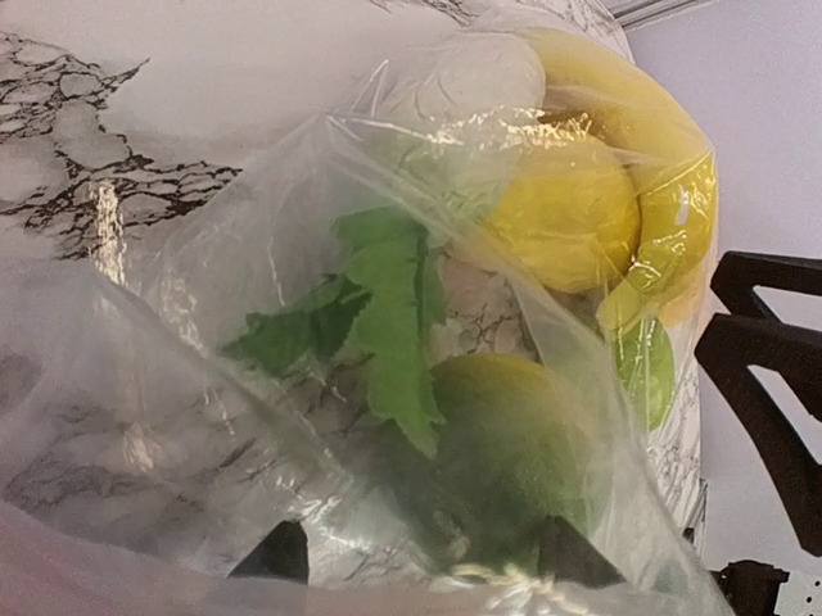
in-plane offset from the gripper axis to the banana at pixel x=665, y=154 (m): right: 0.092, then up: 0.086
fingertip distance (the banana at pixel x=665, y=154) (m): 0.154
